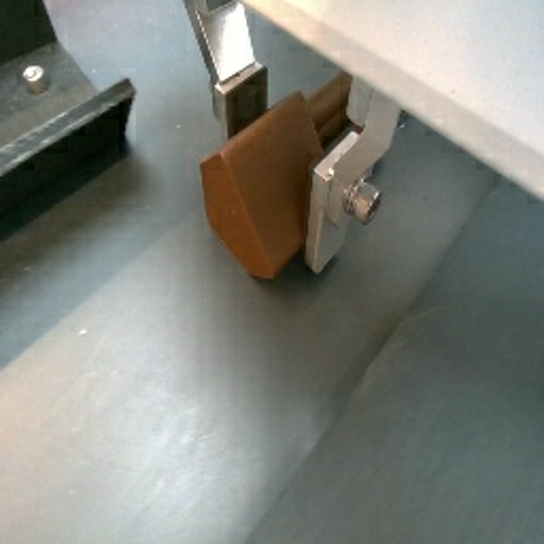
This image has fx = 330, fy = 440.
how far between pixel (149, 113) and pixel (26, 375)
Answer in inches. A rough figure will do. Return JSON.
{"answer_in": 4}

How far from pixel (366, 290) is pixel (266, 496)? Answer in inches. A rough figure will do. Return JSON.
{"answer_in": 3}

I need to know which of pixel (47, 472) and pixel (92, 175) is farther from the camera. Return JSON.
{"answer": "pixel (92, 175)"}

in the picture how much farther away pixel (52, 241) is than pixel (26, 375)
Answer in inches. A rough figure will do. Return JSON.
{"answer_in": 1}

